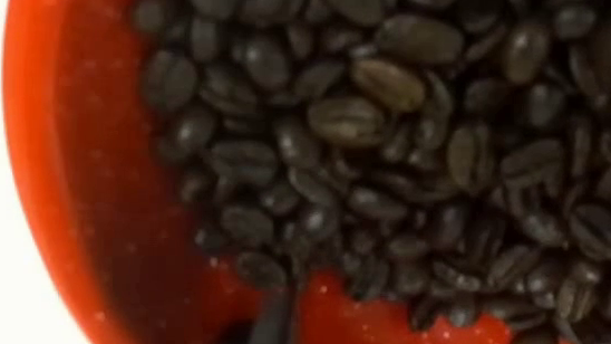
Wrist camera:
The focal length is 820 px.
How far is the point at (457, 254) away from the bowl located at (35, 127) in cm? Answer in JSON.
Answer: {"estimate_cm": 8.2}
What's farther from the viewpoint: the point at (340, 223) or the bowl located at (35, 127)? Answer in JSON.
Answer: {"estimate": "point at (340, 223)"}
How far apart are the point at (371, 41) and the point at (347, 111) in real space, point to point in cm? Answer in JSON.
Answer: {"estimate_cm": 1.3}
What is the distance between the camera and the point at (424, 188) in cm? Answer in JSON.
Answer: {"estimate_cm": 15.8}
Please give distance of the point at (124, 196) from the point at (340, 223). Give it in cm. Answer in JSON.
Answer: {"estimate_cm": 4.2}
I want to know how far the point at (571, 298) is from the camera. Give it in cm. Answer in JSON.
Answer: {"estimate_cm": 16.0}
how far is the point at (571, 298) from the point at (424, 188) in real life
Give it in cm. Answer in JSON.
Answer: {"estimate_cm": 3.8}
